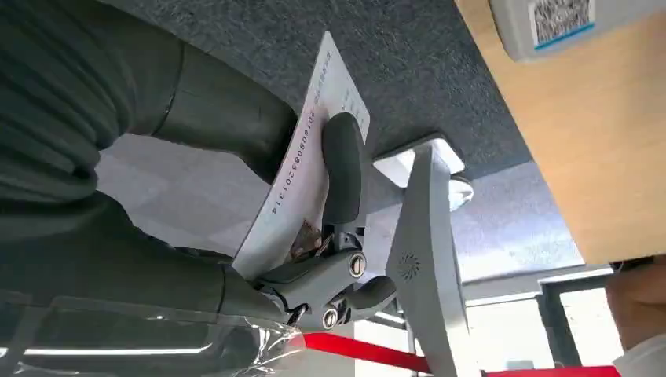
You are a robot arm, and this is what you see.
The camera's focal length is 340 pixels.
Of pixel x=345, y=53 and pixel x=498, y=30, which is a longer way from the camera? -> pixel x=345, y=53
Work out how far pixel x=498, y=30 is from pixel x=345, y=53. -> around 96.1 cm
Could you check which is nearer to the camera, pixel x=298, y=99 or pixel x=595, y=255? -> pixel x=595, y=255
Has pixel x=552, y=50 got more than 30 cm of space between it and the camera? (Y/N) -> N
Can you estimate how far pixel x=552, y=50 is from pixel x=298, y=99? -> around 112.4 cm
